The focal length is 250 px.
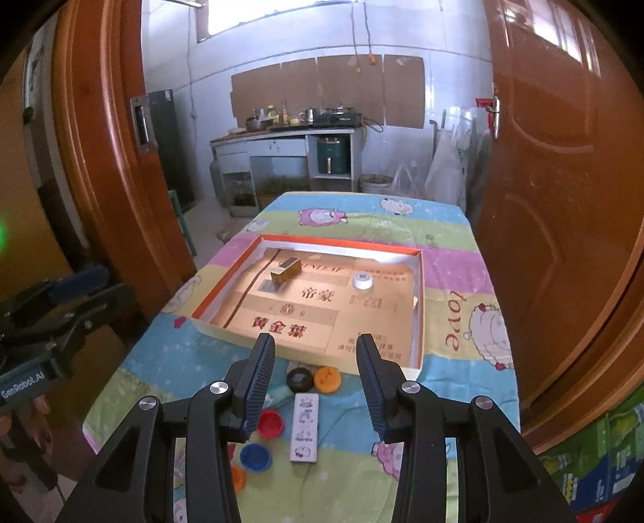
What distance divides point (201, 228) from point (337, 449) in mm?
2298

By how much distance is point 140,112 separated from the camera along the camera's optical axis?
24.5cm

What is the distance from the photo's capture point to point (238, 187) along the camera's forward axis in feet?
6.782

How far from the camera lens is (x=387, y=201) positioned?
0.643 m

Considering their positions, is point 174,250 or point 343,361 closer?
point 343,361

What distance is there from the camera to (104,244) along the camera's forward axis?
264mm

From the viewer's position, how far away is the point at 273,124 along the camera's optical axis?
5.624ft

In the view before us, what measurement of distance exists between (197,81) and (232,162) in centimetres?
131.9

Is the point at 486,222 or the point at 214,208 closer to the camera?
the point at 486,222

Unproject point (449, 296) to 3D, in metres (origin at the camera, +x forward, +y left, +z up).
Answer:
(0.349, -0.205, -0.032)

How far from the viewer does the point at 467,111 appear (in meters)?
1.423

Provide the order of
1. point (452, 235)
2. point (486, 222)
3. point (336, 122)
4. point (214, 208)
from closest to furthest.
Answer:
1. point (452, 235)
2. point (486, 222)
3. point (336, 122)
4. point (214, 208)

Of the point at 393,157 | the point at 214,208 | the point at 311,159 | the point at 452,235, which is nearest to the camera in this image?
the point at 452,235

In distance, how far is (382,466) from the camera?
0.588ft

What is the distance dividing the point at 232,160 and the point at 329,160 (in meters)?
0.820

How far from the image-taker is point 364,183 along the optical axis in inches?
71.62

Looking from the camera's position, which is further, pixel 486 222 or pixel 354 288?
pixel 486 222

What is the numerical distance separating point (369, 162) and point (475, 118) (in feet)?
3.420

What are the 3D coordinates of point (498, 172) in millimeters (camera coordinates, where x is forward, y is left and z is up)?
(726, -713, 407)

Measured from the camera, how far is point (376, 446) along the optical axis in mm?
196

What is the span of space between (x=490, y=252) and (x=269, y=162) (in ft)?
6.130

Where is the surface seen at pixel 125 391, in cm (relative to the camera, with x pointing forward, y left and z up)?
(23.9, 26.7, -16.1)

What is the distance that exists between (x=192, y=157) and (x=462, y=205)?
2823mm
